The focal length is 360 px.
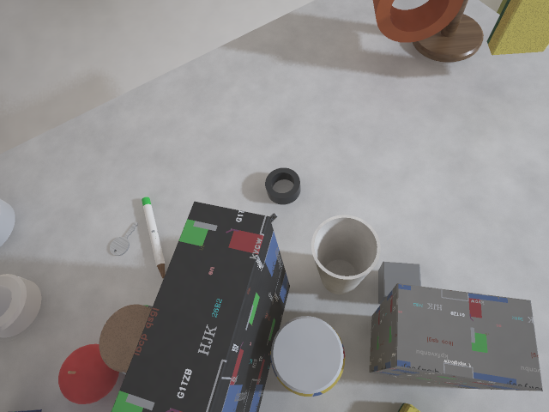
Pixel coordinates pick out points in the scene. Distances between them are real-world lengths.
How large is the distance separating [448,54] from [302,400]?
53.4 centimetres

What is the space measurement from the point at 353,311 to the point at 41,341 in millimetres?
386

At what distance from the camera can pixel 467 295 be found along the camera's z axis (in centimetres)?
27.5

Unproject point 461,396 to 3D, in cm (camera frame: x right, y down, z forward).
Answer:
(19.5, 19.8, 37.9)

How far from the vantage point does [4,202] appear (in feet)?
1.736

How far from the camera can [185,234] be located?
0.856 ft

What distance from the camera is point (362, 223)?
1.174ft

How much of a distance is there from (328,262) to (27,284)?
0.381m

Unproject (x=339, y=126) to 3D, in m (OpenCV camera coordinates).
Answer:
(0.097, -0.119, 0.545)

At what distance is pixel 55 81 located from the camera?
1785 mm

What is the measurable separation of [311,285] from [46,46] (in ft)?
6.995

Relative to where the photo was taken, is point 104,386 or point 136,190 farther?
point 136,190

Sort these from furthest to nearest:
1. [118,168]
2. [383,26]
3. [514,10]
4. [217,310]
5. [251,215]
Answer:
1. [118,168]
2. [383,26]
3. [514,10]
4. [251,215]
5. [217,310]

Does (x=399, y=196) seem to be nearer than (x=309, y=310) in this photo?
No

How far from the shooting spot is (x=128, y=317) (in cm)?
34.7

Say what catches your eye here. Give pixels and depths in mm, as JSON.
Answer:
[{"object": "jar", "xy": [307, 356], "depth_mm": 279}, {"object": "cup", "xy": [344, 252], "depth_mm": 432}, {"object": "box", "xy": [455, 339], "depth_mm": 263}, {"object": "marker", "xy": [153, 235], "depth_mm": 487}]

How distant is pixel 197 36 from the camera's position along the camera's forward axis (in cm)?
181.4

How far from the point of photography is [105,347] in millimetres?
337
